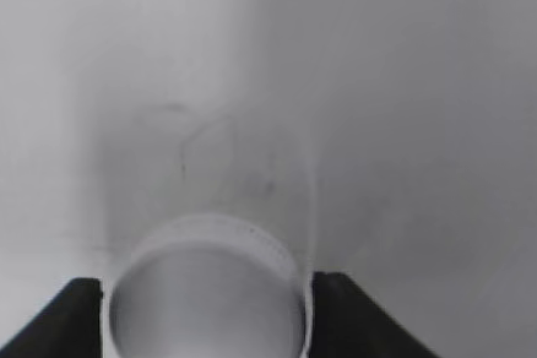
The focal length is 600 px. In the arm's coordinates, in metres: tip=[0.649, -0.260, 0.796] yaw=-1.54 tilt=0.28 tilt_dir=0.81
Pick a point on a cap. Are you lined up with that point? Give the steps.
Cap: at (207, 318)
Where the gripper would land: (206, 320)
Offset right in the image ≈ 0.001 m
Offset up in the image ≈ 0.004 m
Image right, in the arm's axes = (cos(yaw), sin(yaw)) = (cos(-1.54), sin(-1.54)) = (0.031, -1.000)
Image up, in the arm's axes = (-sin(yaw), cos(yaw)) = (1.000, 0.031)
Move = offset right × image right + offset up × image up = 0.001 × (0.031, -1.000) + 0.004 × (1.000, 0.031) = (0.004, -0.001) m
Target = tip + move = (0.649, -0.260) + (0.004, -0.001) = (0.653, -0.261) m
Distance to move = √(0.004² + (-0.001)²) = 0.004 m
Lined up (within 0.02 m)? 0.004 < 0.02, so yes
